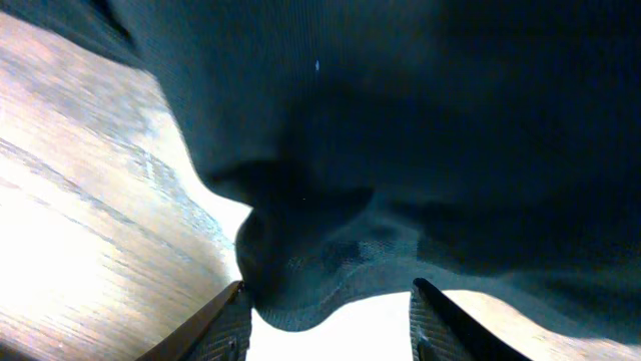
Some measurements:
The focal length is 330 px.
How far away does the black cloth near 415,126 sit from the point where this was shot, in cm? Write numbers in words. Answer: ten centimetres
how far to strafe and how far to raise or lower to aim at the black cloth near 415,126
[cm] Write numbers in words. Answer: three centimetres to the right, four centimetres up
